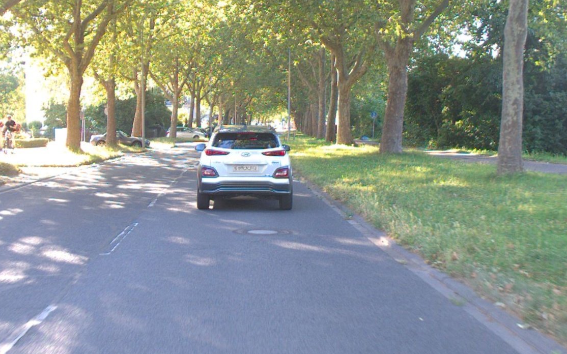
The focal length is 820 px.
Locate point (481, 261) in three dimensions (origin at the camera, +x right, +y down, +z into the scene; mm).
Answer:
(2101, 848, 8910)

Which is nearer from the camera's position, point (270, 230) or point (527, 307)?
point (527, 307)

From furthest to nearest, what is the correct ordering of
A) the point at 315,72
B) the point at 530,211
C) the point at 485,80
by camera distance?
the point at 315,72
the point at 485,80
the point at 530,211

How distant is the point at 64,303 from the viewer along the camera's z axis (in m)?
7.13

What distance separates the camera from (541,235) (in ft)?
32.3

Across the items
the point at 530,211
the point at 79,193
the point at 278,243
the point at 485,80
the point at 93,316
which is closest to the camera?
the point at 93,316

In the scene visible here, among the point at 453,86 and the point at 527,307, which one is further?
the point at 453,86

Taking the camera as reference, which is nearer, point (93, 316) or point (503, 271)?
point (93, 316)

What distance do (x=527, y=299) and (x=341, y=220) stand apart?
691cm

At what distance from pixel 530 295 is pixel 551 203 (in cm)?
597

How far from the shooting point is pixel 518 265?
841 centimetres

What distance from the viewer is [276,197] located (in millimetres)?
15107

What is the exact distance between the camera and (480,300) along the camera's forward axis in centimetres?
756

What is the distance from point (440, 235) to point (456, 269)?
1.49m

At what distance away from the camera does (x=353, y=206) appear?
51.5 ft

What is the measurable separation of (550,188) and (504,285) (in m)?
8.12

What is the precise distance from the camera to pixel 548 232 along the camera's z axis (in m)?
9.71

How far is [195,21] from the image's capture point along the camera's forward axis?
59.2m

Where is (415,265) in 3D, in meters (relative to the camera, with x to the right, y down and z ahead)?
(1.51, 0.97, 9.61)

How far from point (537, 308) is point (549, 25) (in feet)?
105

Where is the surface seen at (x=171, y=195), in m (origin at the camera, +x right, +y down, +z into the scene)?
(-2.53, 0.40, 18.43)

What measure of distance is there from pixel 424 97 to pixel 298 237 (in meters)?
44.0

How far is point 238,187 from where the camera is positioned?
570 inches
